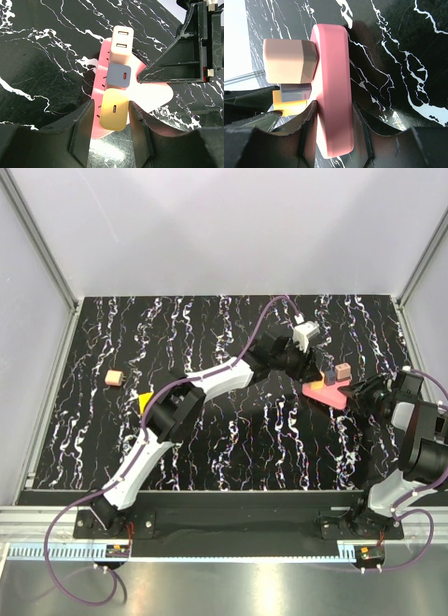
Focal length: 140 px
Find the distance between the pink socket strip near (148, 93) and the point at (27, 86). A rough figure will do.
164 mm
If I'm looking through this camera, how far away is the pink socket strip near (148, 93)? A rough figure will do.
198 mm
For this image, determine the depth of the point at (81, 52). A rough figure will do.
226 mm
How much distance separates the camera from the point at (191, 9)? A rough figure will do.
174 mm
